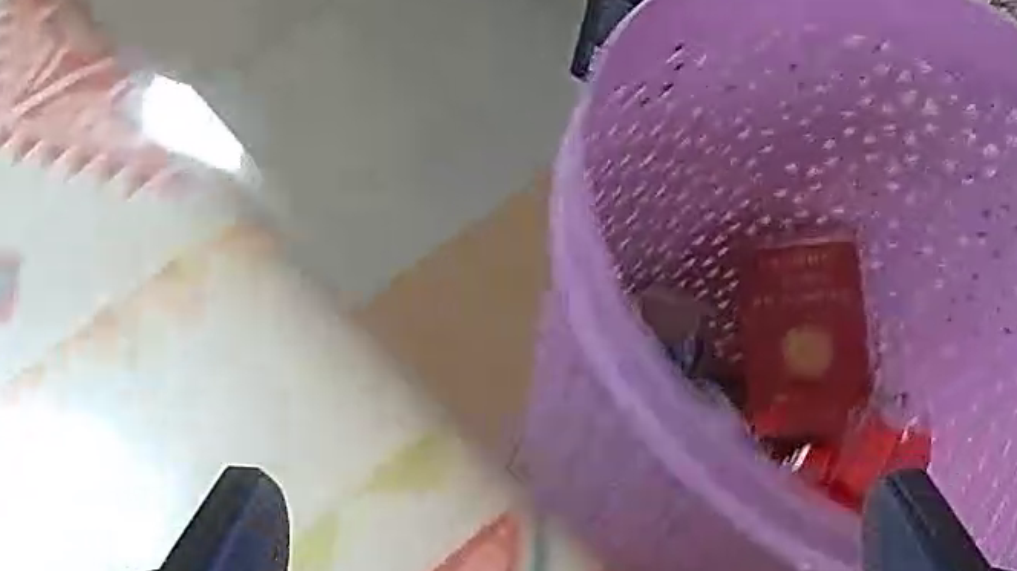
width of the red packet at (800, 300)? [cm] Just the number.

5.3

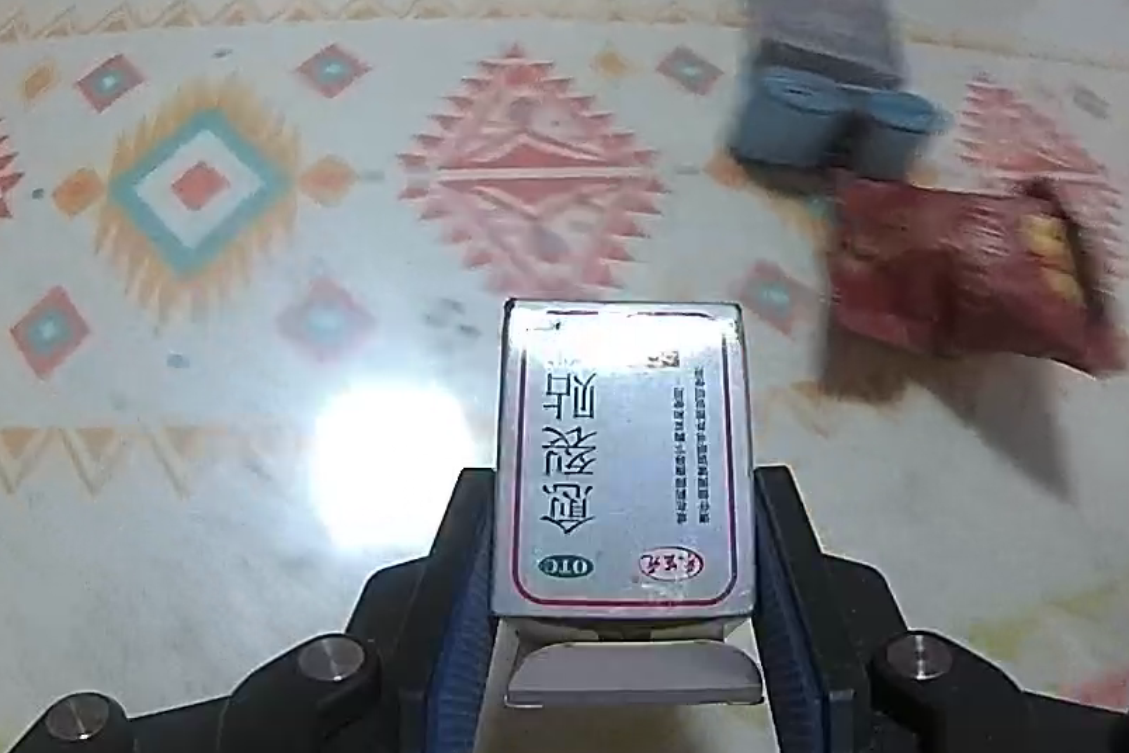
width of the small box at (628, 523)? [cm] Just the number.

3.3

